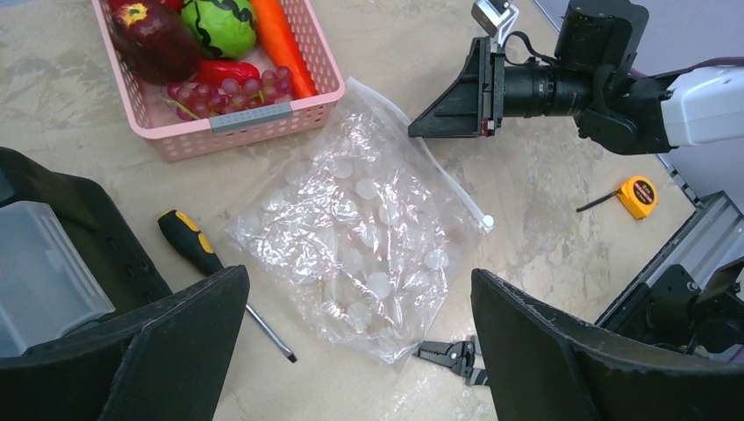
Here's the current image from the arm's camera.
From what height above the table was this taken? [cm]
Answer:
42.7 cm
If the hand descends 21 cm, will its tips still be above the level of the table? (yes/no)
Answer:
Yes
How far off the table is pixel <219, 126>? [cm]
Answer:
8.4 cm
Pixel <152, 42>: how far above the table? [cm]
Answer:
10.0 cm
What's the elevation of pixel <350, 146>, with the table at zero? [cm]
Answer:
0.0 cm
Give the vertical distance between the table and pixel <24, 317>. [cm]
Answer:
21.0 cm
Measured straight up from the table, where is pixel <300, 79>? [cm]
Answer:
3.1 cm
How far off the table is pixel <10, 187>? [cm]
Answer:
20.9 cm
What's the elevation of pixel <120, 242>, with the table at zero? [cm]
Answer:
12.2 cm
